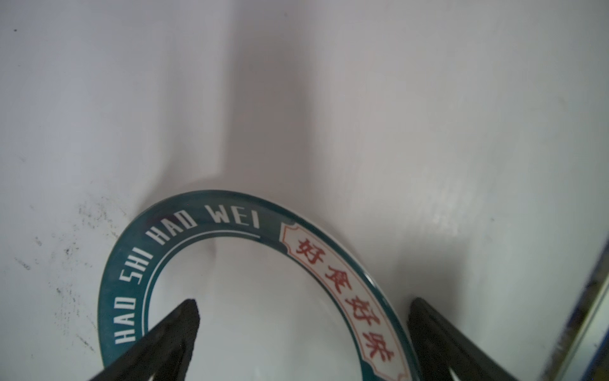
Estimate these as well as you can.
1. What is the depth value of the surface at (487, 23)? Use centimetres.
7.5
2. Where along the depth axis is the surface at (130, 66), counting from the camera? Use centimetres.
12.1
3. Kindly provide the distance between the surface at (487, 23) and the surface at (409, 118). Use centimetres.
3.8
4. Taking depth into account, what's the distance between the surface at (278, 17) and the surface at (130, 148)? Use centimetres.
11.1
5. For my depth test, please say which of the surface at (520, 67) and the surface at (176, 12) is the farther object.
surface at (176, 12)
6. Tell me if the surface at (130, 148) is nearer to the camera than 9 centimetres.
no
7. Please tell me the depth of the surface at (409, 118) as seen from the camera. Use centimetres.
8.5
